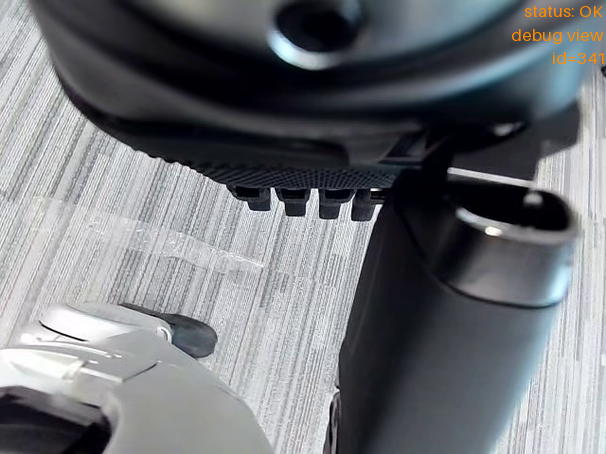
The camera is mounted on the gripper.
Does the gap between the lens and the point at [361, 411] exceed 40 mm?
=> Yes
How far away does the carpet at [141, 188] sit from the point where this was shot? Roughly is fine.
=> About 536 mm
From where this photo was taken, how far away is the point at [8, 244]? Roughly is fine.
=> About 476 mm
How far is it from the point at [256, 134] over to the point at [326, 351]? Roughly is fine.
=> About 615 mm
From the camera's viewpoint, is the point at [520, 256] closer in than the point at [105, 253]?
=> Yes
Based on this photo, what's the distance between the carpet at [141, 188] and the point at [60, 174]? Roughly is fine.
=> About 136 mm
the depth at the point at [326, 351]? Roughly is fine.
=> About 608 mm
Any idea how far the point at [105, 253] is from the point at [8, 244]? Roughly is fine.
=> About 154 mm
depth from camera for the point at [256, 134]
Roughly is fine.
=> About 50 mm
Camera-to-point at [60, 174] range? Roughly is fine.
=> About 505 mm
